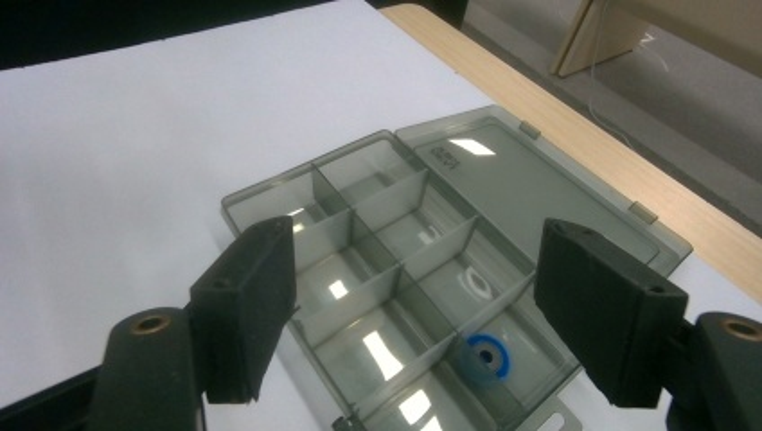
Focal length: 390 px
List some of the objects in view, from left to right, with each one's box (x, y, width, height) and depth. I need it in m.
1. gray plastic compartment box: [223, 106, 467, 325], 0.277 m
2. white ring: [458, 266, 36, 36], 0.262 m
3. blue ring: [467, 334, 43, 47], 0.220 m

